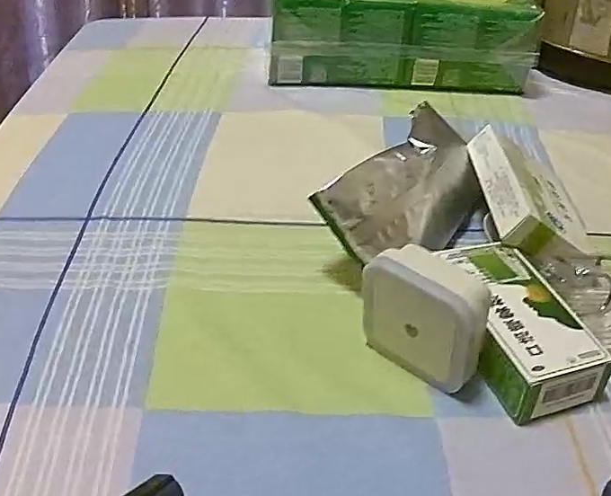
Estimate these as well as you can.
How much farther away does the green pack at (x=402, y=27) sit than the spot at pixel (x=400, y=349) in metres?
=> 0.270
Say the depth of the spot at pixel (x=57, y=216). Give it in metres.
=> 0.462
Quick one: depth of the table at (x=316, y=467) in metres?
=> 0.296
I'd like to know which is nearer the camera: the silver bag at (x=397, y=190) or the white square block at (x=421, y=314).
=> white square block
